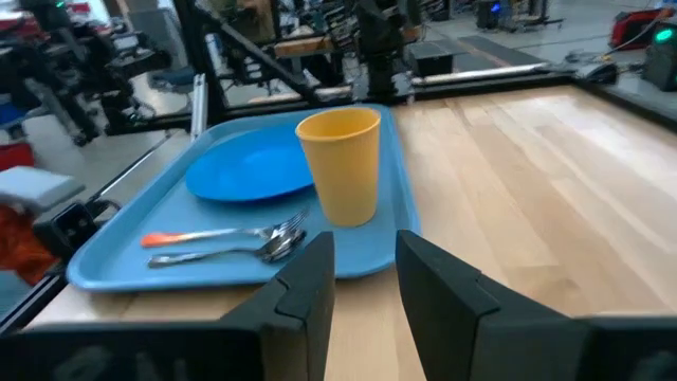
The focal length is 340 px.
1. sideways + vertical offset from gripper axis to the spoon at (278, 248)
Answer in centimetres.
Move the gripper 6.6 centimetres left and 10.8 centimetres down.
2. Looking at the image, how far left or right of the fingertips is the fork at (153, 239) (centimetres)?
Probably 21.6 centimetres left.
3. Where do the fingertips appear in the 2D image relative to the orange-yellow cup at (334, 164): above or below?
In the 2D image, the fingertips are below the orange-yellow cup at (334, 164).
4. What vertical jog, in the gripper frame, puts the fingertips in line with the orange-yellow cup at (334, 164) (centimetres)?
It's 3.3 centimetres down in the gripper's frame.
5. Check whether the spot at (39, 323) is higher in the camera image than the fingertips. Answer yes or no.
No.
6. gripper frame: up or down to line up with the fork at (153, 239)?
To aim directly at the fork at (153, 239), the end effector must shift, in its own frame, down.
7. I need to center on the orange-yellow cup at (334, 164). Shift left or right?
Left, as far as I can tell.
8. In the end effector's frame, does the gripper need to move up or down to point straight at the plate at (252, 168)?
Move the gripper down.
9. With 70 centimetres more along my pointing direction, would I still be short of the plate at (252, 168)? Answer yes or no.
no
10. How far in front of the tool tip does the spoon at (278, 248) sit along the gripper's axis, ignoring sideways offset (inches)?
The spoon at (278, 248): 7.4 inches.
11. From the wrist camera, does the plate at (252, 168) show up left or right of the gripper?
Left for the plate at (252, 168).
